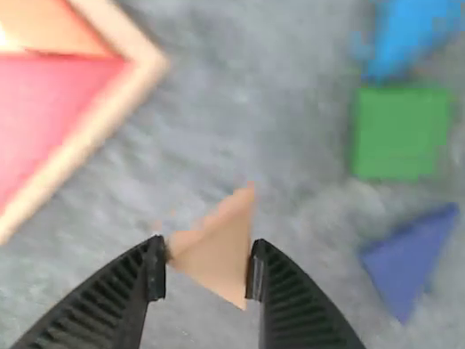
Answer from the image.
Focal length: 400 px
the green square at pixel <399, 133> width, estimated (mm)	37
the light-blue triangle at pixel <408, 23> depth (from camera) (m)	0.15
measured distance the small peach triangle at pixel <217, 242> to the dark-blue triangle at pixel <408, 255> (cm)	11
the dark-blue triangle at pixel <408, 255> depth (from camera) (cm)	19
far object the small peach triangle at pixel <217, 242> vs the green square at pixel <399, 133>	green square
